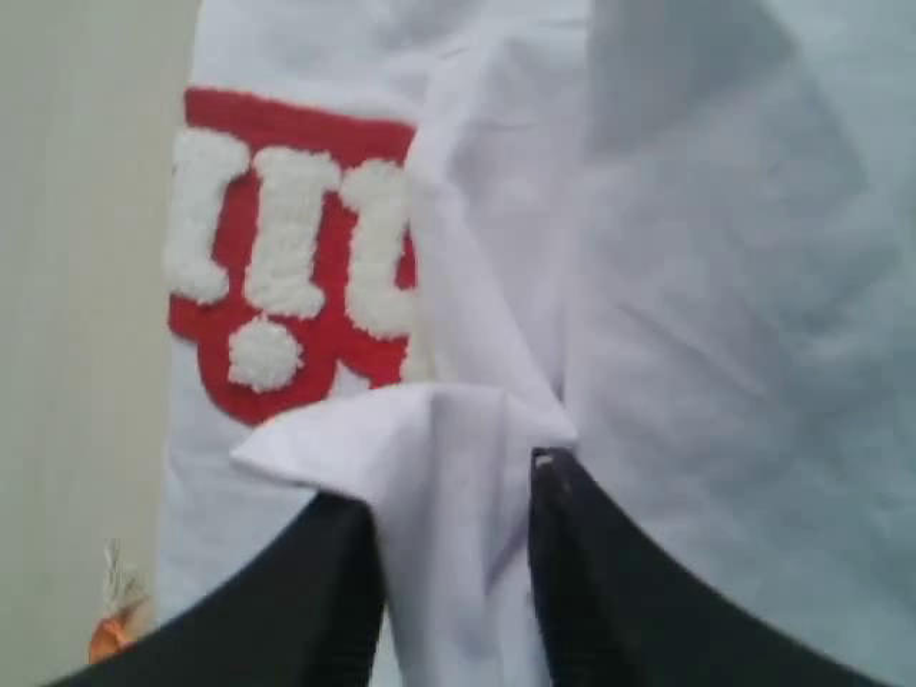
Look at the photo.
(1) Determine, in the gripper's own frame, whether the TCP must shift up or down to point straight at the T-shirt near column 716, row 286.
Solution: To aim directly at the T-shirt near column 716, row 286, the end effector must shift, in its own frame, up.
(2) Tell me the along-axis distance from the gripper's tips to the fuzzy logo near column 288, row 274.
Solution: Measured along the approach axis, the fingertips are short of the fuzzy logo near column 288, row 274 by 8.1 cm.
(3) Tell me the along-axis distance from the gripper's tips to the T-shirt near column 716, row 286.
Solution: Measured along the approach axis, the fingertips are short of the T-shirt near column 716, row 286 by 1.9 cm.
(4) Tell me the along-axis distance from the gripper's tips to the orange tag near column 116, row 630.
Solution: Measured along the approach axis, the fingertips are short of the orange tag near column 116, row 630 by 9.4 cm.
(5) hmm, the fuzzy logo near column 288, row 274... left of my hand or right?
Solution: Aligning the TCP with the fuzzy logo near column 288, row 274 requires a shift to the left.
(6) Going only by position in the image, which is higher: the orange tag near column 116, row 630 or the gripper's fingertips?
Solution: In the image, the gripper's fingertips appear higher than the orange tag near column 116, row 630.
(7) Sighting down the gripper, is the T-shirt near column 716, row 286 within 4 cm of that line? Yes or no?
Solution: no
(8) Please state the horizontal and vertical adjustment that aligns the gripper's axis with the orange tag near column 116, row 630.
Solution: In its own frame, the gripper should go toward the orange tag near column 116, row 630 by 12.1 cm to the left and 12.1 cm down.
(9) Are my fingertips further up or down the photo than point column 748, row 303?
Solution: In the photo, the fingertips appear further down.
